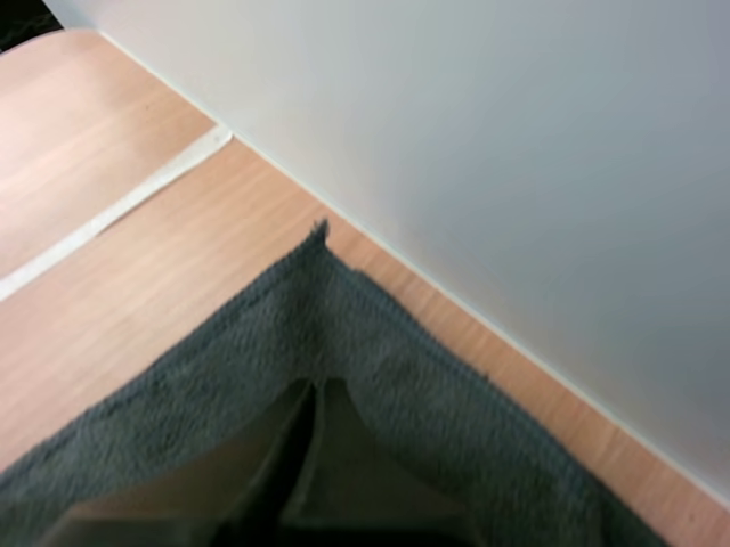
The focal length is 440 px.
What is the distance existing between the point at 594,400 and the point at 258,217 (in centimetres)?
13.4

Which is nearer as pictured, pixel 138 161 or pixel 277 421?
pixel 277 421

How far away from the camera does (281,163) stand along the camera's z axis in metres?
0.18

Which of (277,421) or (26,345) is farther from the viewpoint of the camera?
(26,345)

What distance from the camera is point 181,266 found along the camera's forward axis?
0.558 ft

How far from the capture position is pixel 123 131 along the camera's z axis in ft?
0.73

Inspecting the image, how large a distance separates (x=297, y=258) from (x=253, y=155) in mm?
65

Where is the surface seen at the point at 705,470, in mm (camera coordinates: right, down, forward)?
(79, 45, 103)

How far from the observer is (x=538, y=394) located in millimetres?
125

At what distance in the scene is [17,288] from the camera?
17.8 centimetres

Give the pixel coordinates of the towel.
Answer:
[343,320]

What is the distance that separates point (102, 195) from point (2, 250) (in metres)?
0.05

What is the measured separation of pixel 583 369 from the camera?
0.12 m

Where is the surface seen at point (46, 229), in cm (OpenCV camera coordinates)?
(-14.3, -2.1, 19.3)

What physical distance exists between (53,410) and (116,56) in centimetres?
21.9

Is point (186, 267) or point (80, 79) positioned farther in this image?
point (80, 79)

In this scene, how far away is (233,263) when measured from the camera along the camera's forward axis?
0.17 metres

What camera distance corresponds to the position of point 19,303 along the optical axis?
0.17 m
